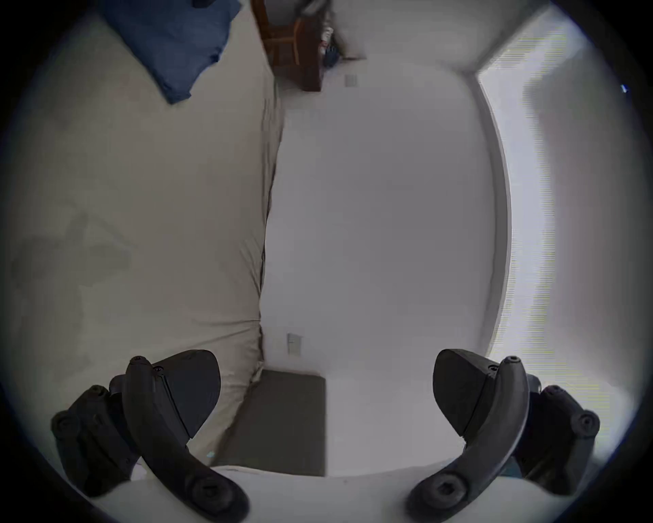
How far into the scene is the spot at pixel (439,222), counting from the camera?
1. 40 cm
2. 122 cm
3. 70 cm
2. 122 cm
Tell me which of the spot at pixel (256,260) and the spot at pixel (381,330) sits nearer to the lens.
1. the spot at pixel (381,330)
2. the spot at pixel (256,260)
2. the spot at pixel (256,260)
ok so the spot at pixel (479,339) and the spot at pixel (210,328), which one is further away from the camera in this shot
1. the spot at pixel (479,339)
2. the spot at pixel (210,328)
1. the spot at pixel (479,339)
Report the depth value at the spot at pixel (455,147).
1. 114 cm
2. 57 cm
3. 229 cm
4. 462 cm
1. 114 cm
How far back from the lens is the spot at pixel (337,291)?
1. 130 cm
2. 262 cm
1. 130 cm
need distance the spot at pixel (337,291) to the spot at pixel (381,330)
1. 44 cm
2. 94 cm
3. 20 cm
1. 44 cm
